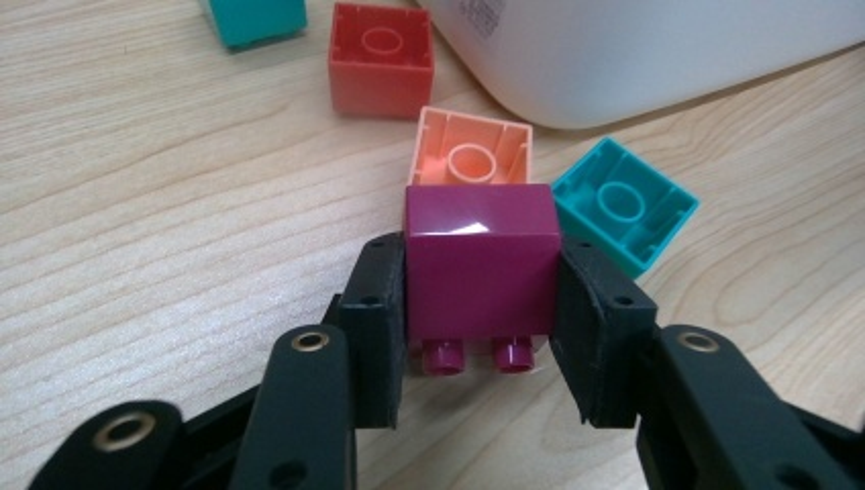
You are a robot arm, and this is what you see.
Tapping the teal block at [623, 209] on its right side as the camera sees it: will that move the teal block at [623, 209] away from the red block at [380, 60]? No
If the photo is rotated 90 degrees clockwise, which ends up farther right: the red block at [380, 60] or the glossy magenta brick at [482, 229]? The red block
A card covers exactly one half of the image, left or right. Which half must it be if the teal block at [623, 209] is hidden? Right
